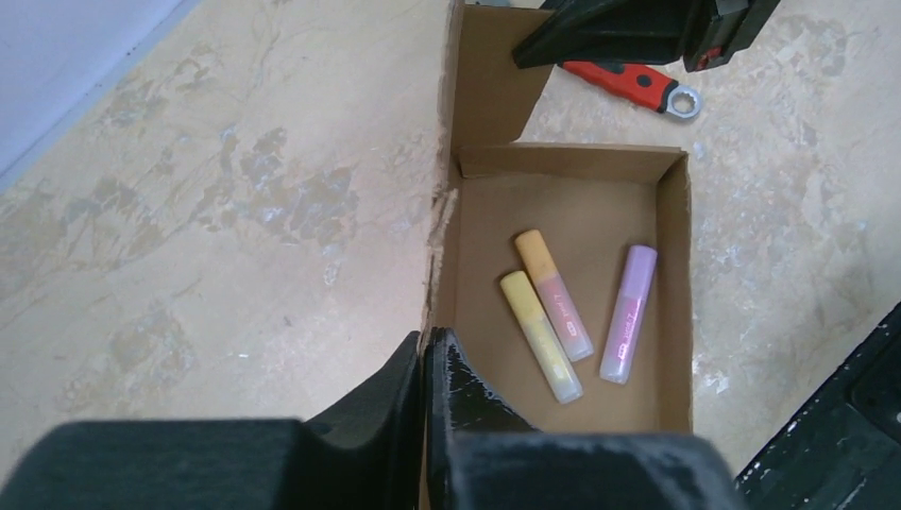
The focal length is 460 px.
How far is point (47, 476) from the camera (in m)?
0.03
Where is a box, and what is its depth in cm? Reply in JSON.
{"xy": [601, 196], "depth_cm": 41.0}
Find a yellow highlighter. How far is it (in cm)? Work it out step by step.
Position in the image: (517, 289)
Edges: (510, 273), (572, 400)
Size in the image = sqrt((572 - 510)**2 + (400 - 273)**2) = 141 px
Real size ~ 11.6 cm
Distance = focal length * real size / size in the image = 460 * 11.6 / 141 = 37.8 cm
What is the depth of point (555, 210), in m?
0.41
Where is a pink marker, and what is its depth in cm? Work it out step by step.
Position in the image: (643, 255)
Edges: (612, 381), (644, 246)
Size in the image = sqrt((644 - 612)**2 + (381 - 246)**2) = 139 px
Real size ~ 11.7 cm
Distance = focal length * real size / size in the image = 460 * 11.7 / 139 = 38.7 cm
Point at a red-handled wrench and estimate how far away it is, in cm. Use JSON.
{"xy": [633, 82], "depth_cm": 41.8}
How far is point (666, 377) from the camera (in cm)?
37.4
